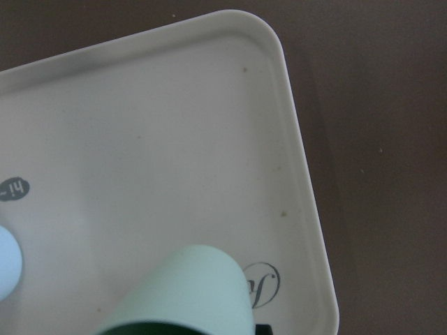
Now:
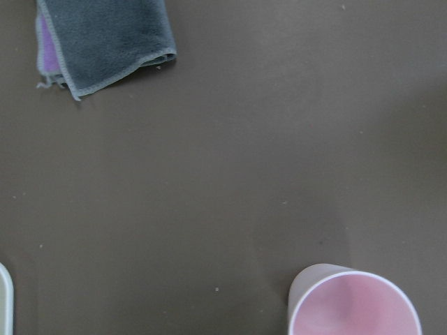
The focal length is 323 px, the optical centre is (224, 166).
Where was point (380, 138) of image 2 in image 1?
out of view
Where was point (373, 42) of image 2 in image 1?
out of view
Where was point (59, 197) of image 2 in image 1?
out of view
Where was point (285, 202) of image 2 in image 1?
out of view
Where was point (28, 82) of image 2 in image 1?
out of view
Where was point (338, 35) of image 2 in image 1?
out of view
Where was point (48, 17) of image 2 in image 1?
out of view
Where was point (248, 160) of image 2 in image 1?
out of view
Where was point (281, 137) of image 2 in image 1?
out of view
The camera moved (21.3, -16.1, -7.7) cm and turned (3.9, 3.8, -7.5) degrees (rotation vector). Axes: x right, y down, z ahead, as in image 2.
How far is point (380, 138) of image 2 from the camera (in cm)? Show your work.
Match in image 1: out of view, so can't triangulate
Depth by eye ≈ 28.4 cm
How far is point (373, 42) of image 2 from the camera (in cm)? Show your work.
Match in image 1: out of view, so can't triangulate
Depth by eye ≈ 29.5 cm
